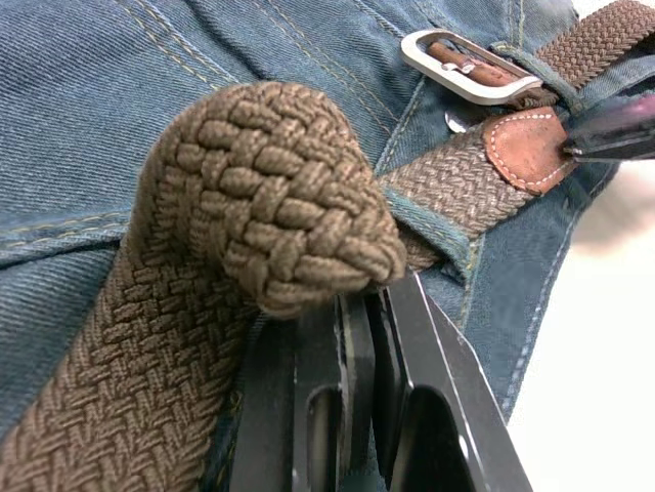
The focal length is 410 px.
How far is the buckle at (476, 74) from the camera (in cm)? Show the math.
Real size ~ 4.3 cm
Edges: (406, 37), (516, 96)
Size in pixels = sqrt((516 - 406)**2 + (96 - 37)**2) = 125 px
Distance from the camera = focal length * real size / size in pixels = 410 * 4.3 / 125 = 14.1 cm
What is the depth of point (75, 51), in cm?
11.0
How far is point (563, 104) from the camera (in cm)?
16.1
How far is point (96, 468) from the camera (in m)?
0.064
